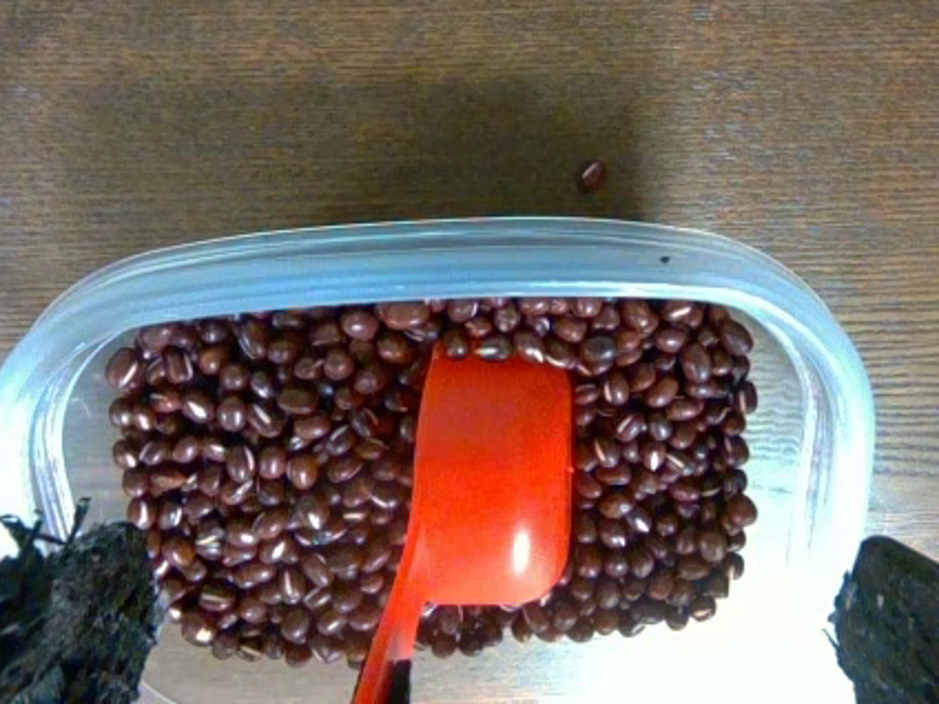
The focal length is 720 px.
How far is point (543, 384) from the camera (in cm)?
14.5
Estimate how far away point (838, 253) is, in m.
0.20
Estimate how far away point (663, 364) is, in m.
0.15
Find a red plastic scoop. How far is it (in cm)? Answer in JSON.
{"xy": [492, 497], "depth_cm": 13.7}
